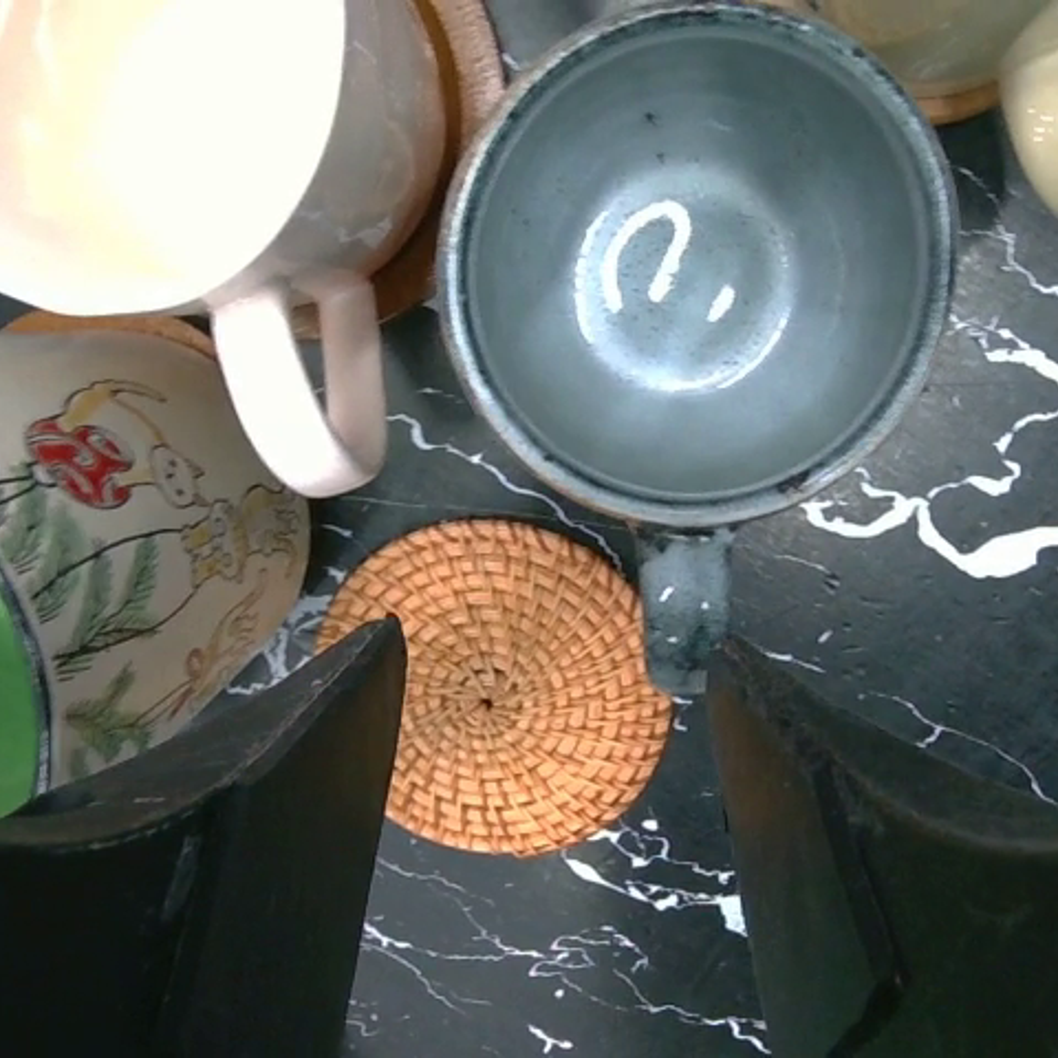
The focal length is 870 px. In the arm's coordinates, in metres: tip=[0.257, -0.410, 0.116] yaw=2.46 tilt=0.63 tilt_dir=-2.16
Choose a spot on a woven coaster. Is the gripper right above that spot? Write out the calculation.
Woven coaster: pixel (536, 726)
Where the gripper would land: (579, 519)
Gap right in the image ≈ -0.013 m
Gap up in the image ≈ -0.062 m
Image right, in the arm's axes = (cos(yaw), sin(yaw)) = (cos(2.46), sin(2.46)) = (-0.777, 0.630)
Image up, in the arm's axes = (-sin(yaw), cos(yaw)) = (-0.630, -0.777)
Move = gap right × image right + gap up × image up = -0.013 × (-0.777, 0.630) + (-0.062) × (-0.630, -0.777) = (0.049, 0.040) m
New position = tip + move = (0.257, -0.410) + (0.049, 0.040) = (0.306, -0.370) m
Length of the move = √(0.049² + 0.040²) = 0.063 m
Lined up (within 0.02 m)? 0.063 ≥ 0.02, so no
